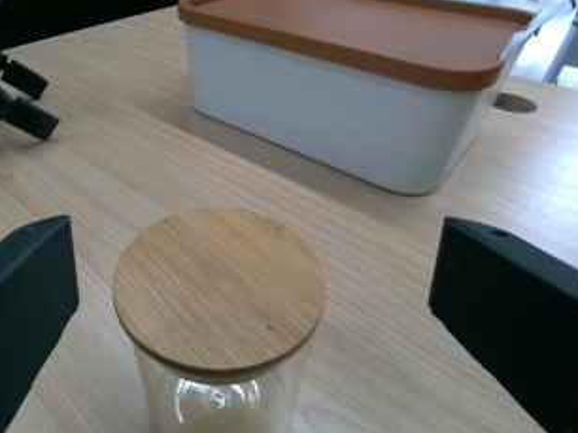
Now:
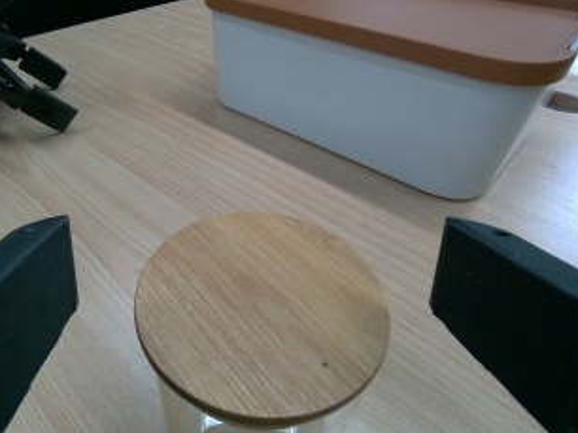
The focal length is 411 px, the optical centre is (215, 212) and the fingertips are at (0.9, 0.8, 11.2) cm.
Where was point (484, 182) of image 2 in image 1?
[435, 178]
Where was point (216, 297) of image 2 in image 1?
[181, 278]
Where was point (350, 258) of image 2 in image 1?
[296, 243]
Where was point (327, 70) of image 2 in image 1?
[292, 79]
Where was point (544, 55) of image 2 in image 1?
[477, 64]
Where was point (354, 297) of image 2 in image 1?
[297, 274]
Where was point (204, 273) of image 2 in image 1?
[172, 259]
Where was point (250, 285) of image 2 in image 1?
[211, 267]
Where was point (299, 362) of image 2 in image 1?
[249, 326]
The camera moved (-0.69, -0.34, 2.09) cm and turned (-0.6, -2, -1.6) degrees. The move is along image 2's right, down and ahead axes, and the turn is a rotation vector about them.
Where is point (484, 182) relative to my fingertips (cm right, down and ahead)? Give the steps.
Same point in image 1: (435, 178)
Lens distortion: small
With the camera's turn undone = (435, 178) rotated by (0.6, 2, 1.6) degrees = (455, 179)
Parallax in x = 455 − 484 = -29 px
Pixels from centre = 455 − 215 = 240 px
Depth = (focal length × move right − pixels from centre × move ahead) ÷ parallax = (411 × (-0.69) − 240 × 2.09) ÷ (-29) = (-283.59 − 501.6) ÷ (-29) = -785.19 ÷ (-29) = 27.1 cm
Right of the camera ≈ 17.9 cm
Down from the camera ≈ -2.0 cm
Offset = (right, down, depth) − fingertips = (17.9, -2.0, 27.1) − (0.9, 0.8, 11.2) = (17.0, -2.8, 15.9) cm
Would the fingertips close on that exact spot? no
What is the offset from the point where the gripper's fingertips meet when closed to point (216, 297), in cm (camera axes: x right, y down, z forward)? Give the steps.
Same point in image 1: (181, 278)
Lens distortion: small
With the camera's turn undone = (181, 278) rotated by (0.6, 2, 1.6) degrees = (194, 273)
Parallax in y = 273 − 297 = -24 px
Pixels from centre = 273 − 212 = 61 px
Depth = (focal length × move down − pixels from centre × move ahead) ÷ parallax = (411 × (-0.34) − 61 × 2.09) ÷ (-24) = (-139.74 − 127.49) ÷ (-24) = -267.23 ÷ (-24) = 11.1 cm
Right of the camera = (x − centre x) × depth ÷ focal length = (216 − 215) × 11.1 ÷ 411 = 0.0 cm
Down from the camera = (y − centre y) × depth ÷ focal length = (297 − 212) × 11.1 ÷ 411 = 2.3 cm
Offset = (right, down, depth) − fingertips = (0.0, 2.3, 11.1) − (0.9, 0.8, 11.2) = (-0.9, 1.5, -0.1) cm
Would the fingertips close on that exact spot? maybe
